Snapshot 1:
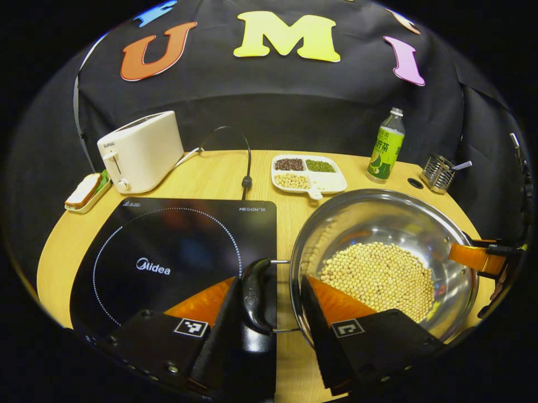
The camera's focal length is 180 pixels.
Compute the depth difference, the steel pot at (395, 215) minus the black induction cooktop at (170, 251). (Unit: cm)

It's 3.0 centimeters deeper.

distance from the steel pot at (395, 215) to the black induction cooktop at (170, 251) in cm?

~28.8 centimeters

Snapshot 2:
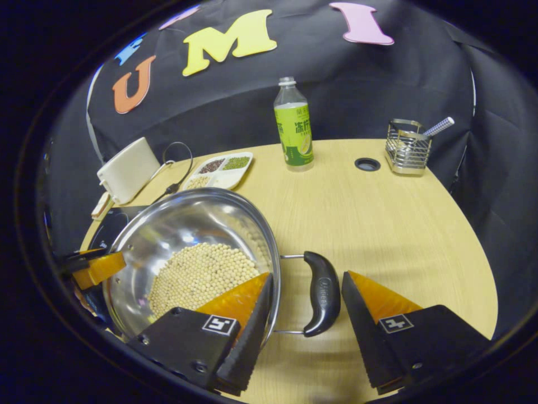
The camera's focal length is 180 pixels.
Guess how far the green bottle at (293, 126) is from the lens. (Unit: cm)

About 29.5 centimeters.

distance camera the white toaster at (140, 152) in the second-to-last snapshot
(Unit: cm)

I'd estimate 26.6 centimeters.

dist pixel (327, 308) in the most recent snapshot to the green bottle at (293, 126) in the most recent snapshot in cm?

Around 30.7 centimeters.

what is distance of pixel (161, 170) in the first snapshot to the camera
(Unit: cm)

That's 35.0 centimeters.

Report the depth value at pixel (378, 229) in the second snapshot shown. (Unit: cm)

About 20.6 centimeters.

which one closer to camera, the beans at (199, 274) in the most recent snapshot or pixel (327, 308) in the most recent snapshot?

pixel (327, 308) in the most recent snapshot

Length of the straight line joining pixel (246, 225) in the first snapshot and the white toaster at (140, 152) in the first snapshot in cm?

26.8 centimeters

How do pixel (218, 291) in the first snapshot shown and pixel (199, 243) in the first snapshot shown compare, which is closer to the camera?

Should be pixel (218, 291) in the first snapshot shown.

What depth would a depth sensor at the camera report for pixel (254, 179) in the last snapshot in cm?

Close to 37.6 centimeters.

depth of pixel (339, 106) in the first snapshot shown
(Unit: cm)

46.4 centimeters from the camera.

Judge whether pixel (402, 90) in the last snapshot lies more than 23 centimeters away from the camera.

yes

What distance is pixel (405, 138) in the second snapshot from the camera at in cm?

Close to 23.2 centimeters.

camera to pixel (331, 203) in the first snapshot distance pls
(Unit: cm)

Close to 19.0 centimeters.

